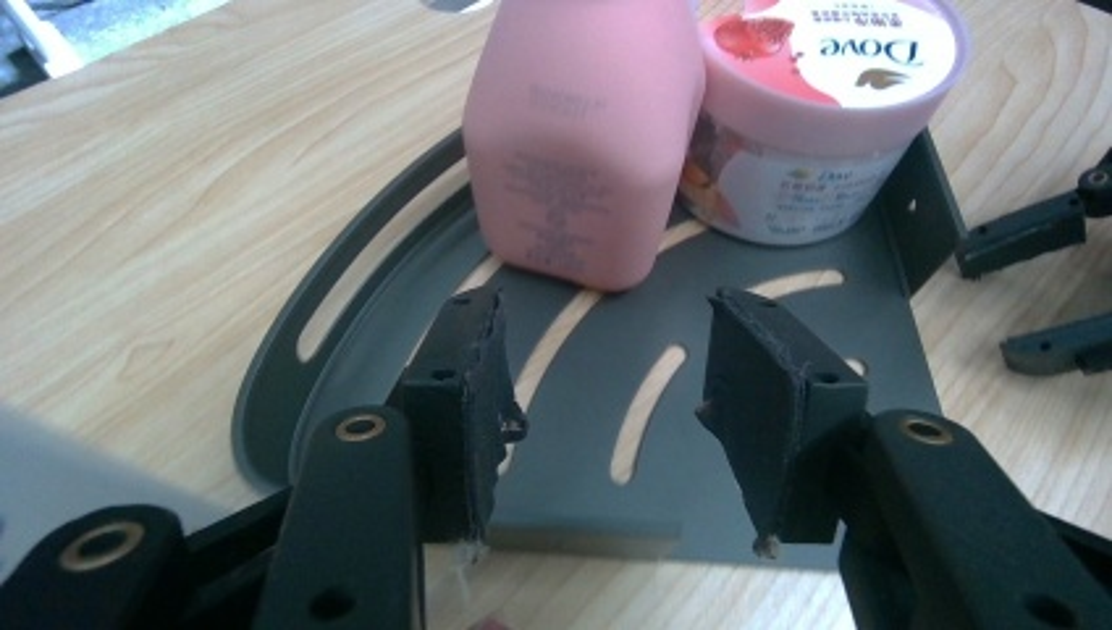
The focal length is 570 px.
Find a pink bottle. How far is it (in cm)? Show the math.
Pixel: (586, 98)
Endpoints: (471, 97), (683, 156)
Size in the image = √((683 - 471)² + (156 - 97)²) = 220 px
Actual size ≈ 6.5 cm
Depth = focal length × actual size / size in the image = 570 × 6.5 / 220 = 16.8 cm
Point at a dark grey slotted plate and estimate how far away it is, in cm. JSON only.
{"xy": [670, 515], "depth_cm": 17.8}
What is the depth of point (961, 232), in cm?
19.8
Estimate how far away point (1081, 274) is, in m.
0.23
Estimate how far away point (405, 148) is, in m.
0.27
